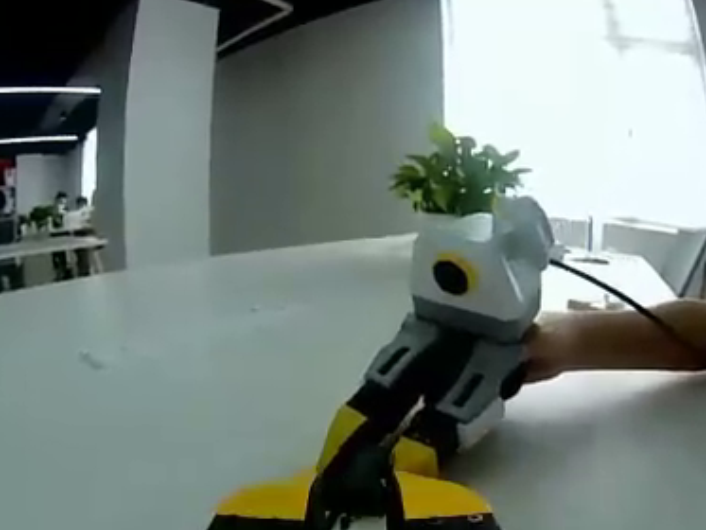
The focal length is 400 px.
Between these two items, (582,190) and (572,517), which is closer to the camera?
(572,517)

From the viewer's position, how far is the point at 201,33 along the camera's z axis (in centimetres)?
289.3

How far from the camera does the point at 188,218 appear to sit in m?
3.176

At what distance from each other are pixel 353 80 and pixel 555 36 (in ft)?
5.238

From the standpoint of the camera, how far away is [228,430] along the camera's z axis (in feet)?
0.759

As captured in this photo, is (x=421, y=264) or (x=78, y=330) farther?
(x=78, y=330)

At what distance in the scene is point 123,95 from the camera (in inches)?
99.32

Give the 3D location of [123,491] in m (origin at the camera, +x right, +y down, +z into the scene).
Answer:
(-0.119, 0.116, 0.157)

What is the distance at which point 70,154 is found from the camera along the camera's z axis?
13.620ft

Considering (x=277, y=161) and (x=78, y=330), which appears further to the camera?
(x=277, y=161)

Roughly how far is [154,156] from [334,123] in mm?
1467

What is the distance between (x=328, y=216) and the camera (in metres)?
3.244

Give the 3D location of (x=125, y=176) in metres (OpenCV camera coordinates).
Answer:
(-1.713, -0.692, 2.633)

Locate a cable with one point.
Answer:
(642, 311)

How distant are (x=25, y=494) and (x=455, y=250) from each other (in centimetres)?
27.9

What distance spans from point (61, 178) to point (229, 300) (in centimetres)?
530.2

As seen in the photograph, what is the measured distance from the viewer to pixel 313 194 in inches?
129.77

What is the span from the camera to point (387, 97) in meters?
2.823

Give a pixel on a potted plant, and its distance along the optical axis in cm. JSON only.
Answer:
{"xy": [453, 175], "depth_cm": 99.8}
